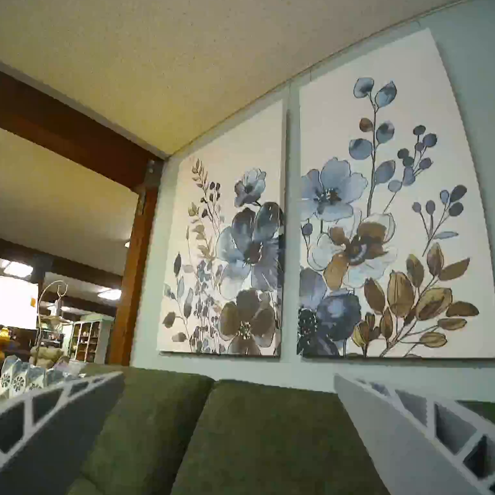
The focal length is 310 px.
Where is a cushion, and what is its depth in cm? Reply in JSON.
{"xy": [135, 458], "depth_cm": 92.7}
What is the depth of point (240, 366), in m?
1.30
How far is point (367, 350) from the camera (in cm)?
94.5
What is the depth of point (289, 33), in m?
1.27
